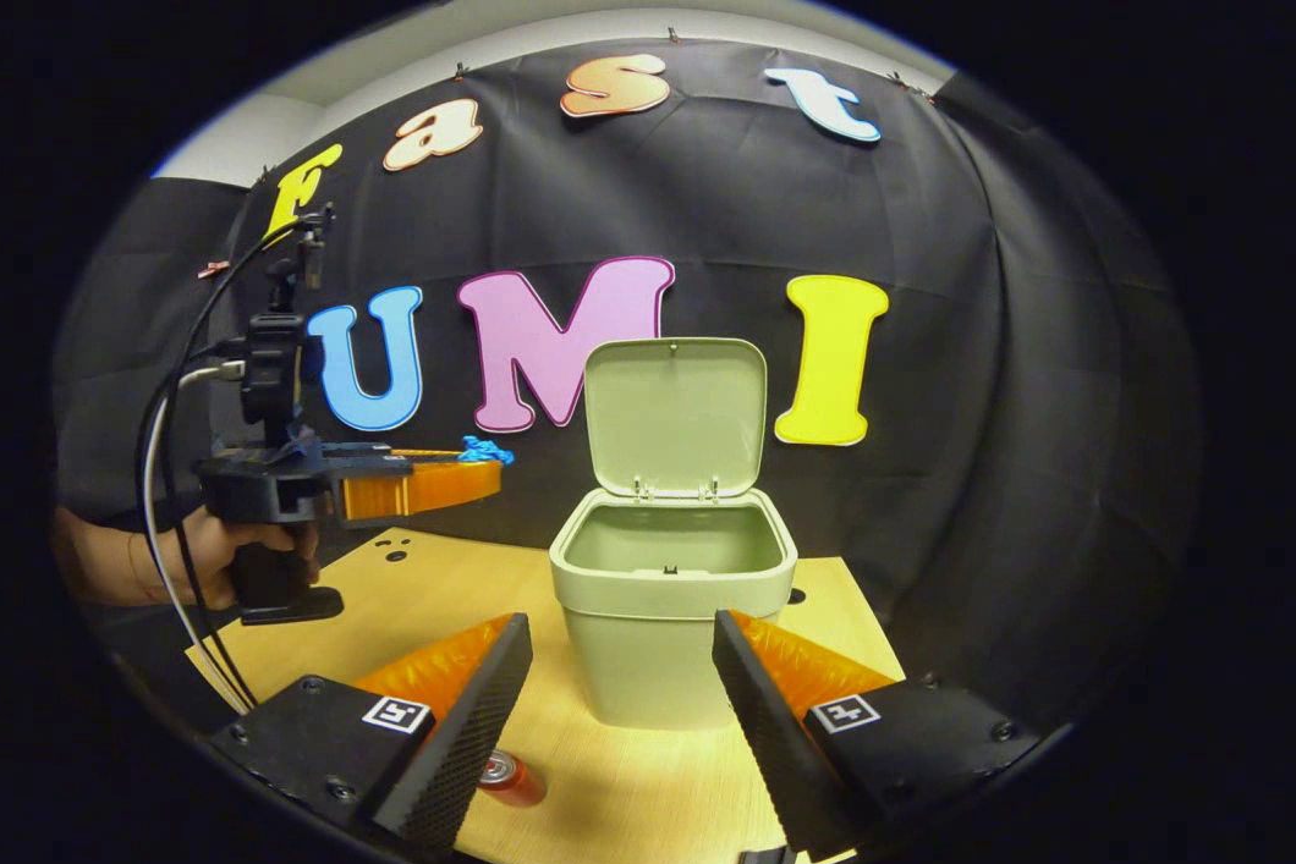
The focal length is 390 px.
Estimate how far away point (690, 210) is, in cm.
45.9
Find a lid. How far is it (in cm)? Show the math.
Position in the image: (671, 389)
Endpoints: (587, 417), (764, 417)
Size in the image = 764 - 587 = 177 px
True size ~ 19.1 cm
Distance = focal length * true size / size in the image = 390 * 19.1 / 177 = 42.1 cm
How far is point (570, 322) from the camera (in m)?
0.553
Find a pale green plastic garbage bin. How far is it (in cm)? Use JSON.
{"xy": [671, 551], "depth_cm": 49.9}
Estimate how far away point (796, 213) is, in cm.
42.8
